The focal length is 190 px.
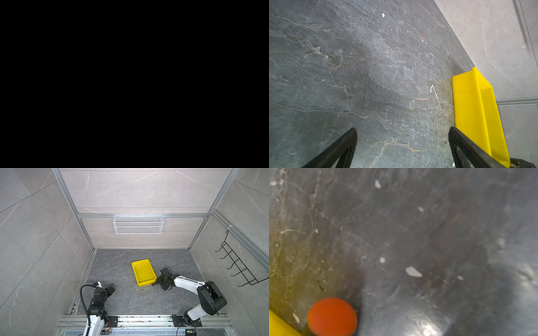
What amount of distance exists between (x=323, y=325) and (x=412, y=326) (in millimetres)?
42

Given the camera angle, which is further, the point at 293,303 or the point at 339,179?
the point at 293,303

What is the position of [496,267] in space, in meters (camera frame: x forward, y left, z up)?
(0.077, -0.033, -0.006)

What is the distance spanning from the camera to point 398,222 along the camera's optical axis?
7.8cm

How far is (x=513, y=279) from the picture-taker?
0.252ft

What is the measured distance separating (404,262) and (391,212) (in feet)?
0.069

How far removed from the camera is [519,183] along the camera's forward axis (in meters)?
0.067

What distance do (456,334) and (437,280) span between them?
26 mm

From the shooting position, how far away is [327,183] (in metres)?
0.078

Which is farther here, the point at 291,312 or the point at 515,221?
the point at 291,312

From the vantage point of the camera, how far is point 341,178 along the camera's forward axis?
76 millimetres

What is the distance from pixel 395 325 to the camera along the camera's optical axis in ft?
0.310

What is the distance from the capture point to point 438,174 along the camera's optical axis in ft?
0.230

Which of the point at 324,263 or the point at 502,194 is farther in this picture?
the point at 324,263

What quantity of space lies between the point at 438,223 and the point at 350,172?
0.040 metres

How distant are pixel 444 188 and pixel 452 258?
2.5cm

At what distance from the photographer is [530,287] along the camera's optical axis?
0.252ft

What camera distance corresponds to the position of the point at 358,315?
0.319ft

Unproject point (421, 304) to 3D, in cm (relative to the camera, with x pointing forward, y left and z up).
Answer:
(8.7, -0.7, -2.2)

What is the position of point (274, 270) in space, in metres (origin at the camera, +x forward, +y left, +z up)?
(0.100, 0.079, -0.011)

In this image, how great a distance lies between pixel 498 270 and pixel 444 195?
0.033m
